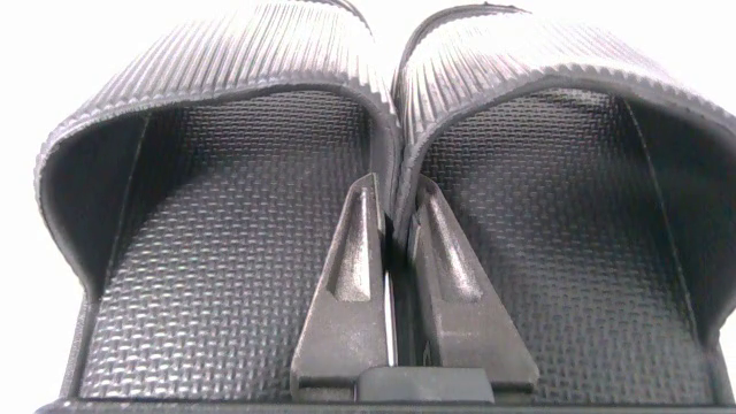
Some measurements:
Prompt: For this image, determine the depth of the point at (706, 51). Round it.
Response: 29 cm

Prompt: how much deeper in the frame is the point at (629, 23) than the point at (137, 227)
Round it.
Response: 20 cm

Prompt: Please estimate how far the point at (706, 51) lies from the point at (629, 23). Round it.
Response: 6 cm

